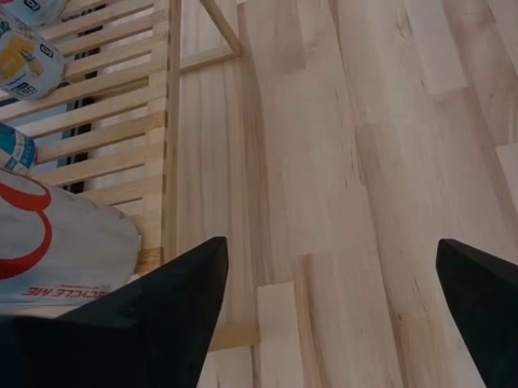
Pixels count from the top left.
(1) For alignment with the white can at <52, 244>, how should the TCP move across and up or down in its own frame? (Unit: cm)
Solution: 13.3 cm to the left; 2.2 cm down.
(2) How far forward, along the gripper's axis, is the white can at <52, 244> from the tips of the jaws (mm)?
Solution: Approximately 50 mm.
